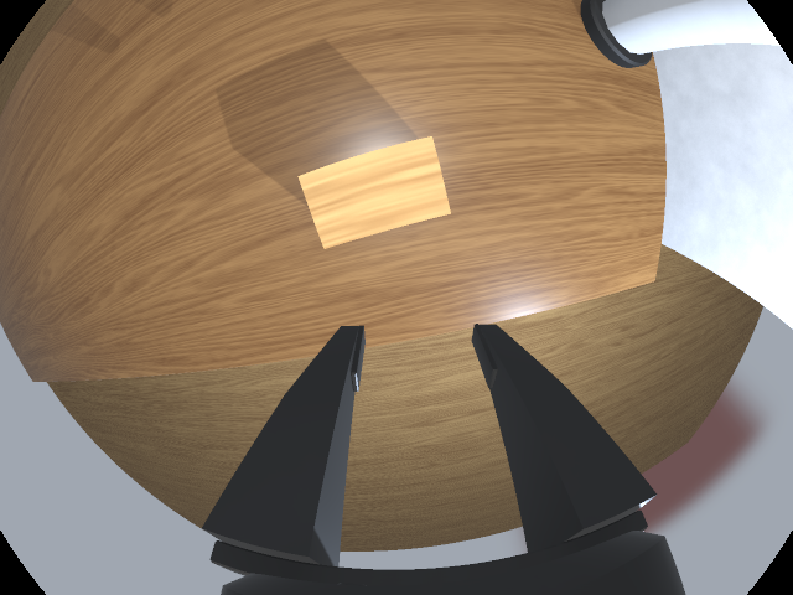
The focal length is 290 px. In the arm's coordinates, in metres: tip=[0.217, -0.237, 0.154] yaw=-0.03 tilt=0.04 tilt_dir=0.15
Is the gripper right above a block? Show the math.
Block: pixel (376, 192)
Spot straight below the gripper: (401, 242)
Error right in the picture ≈ -0.019 m
Error up in the picture ≈ 0.049 m
Picture right, in the arm's axes = (cos(yaw), sin(yaw)) = (cos(-0.03), sin(-0.03)) = (1.000, -0.030)
Picture up, in the arm's axes = (-sin(yaw), cos(yaw)) = (0.030, 1.000)
Move = error right × picture right + error up × picture up = -0.019 × (1.000, -0.030) + 0.049 × (0.030, 1.000) = (-0.018, 0.050) m
Target = tip + move = (0.217, -0.237) + (-0.018, 0.050) = (0.199, -0.187) m
Length of the move = √((-0.018)² + 0.050²) = 0.053 m
Lined up (within 0.02 m)? 0.053 ≥ 0.02, so no
